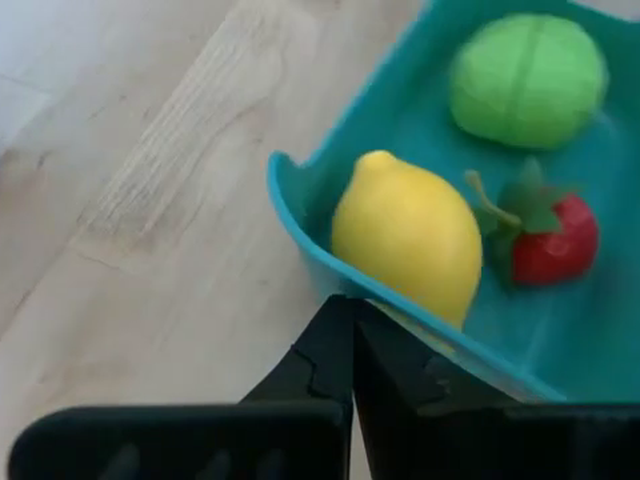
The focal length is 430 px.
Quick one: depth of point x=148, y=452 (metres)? 0.036
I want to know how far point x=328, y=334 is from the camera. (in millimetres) 83
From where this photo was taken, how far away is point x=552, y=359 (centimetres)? 13.8
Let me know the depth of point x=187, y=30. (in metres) 0.207
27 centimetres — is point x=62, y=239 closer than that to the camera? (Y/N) Y
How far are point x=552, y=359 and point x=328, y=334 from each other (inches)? 3.7
